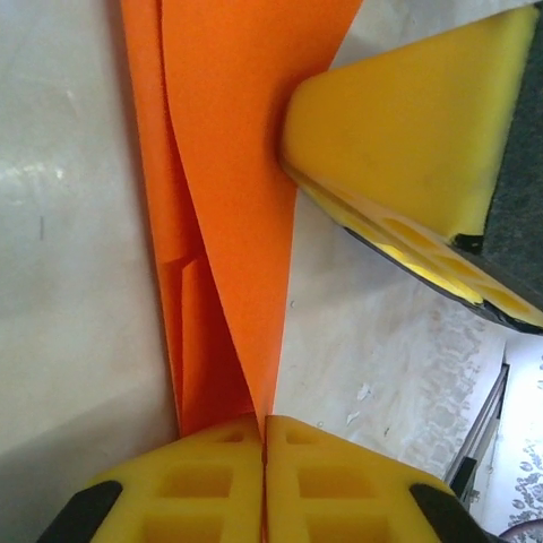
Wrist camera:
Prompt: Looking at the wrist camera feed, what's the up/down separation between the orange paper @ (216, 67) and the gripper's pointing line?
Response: 0.071 m up

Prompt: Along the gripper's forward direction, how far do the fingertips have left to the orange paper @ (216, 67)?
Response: ~0.009 m

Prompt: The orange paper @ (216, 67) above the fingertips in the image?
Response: yes

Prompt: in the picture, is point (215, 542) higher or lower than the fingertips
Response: lower

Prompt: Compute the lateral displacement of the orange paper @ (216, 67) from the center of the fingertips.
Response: 0.008 m to the left

